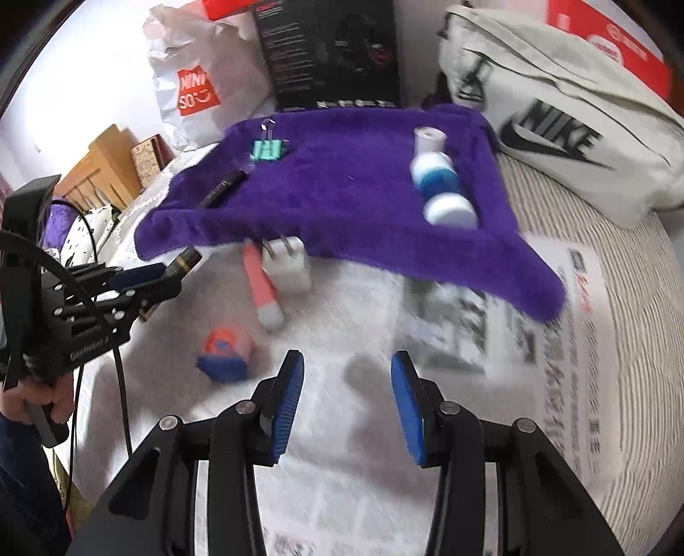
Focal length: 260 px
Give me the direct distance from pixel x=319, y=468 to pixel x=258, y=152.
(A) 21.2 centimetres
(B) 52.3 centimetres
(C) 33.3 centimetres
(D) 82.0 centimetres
C

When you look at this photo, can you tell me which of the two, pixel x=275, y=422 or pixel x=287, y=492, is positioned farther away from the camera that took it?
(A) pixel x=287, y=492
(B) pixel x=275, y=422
A

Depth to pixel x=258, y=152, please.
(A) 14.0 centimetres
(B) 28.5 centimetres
B

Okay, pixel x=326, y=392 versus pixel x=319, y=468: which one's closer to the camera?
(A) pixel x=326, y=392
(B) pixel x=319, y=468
B

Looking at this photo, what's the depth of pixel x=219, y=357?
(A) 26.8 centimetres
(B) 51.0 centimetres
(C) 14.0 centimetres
C

